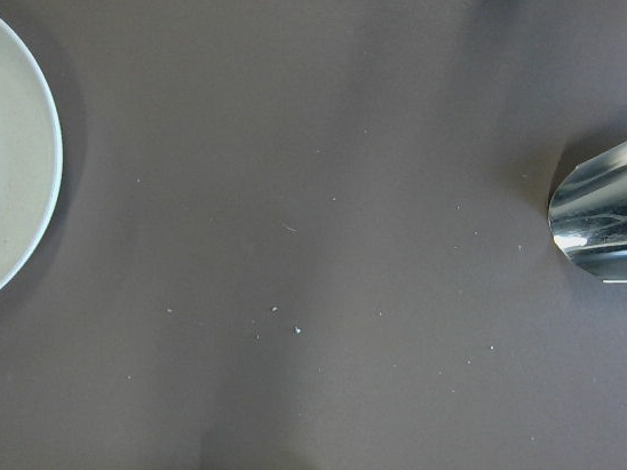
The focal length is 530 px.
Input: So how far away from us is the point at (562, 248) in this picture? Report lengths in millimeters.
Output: I'd estimate 318 millimeters.
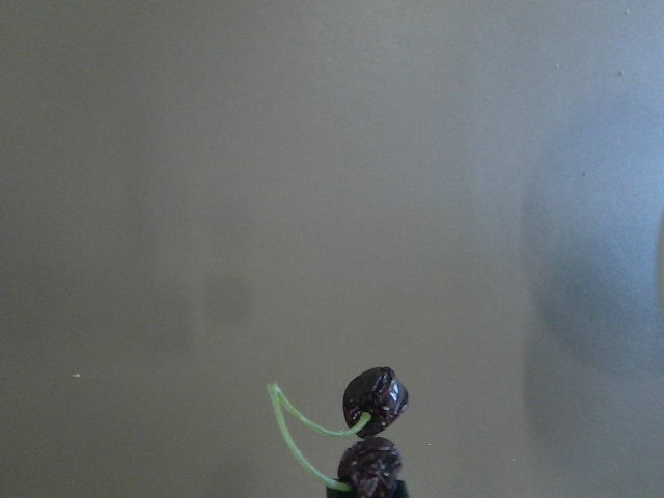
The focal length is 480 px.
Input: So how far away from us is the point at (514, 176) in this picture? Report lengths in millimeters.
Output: I'd estimate 332 millimeters.
